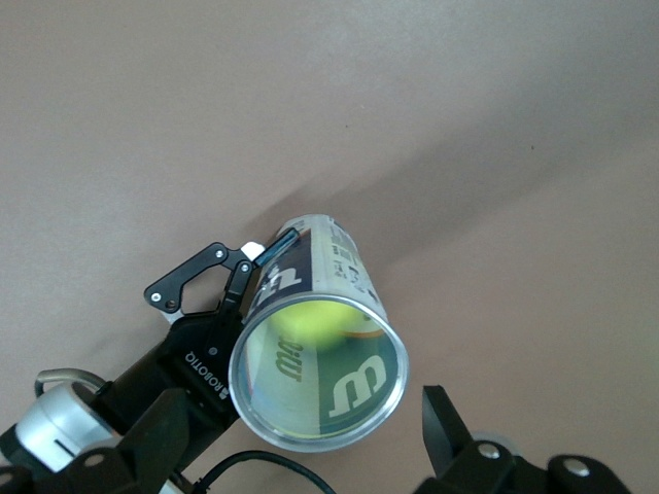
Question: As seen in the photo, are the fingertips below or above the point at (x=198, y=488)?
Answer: The fingertips appear above the point at (x=198, y=488) in the photo.

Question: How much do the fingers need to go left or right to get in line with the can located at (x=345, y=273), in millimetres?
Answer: Estimate: 18 mm to the right.

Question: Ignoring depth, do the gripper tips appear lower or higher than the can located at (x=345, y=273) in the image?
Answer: In the image, the gripper tips appear lower than the can located at (x=345, y=273).

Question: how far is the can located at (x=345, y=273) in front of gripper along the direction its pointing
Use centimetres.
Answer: About 4.2 cm.

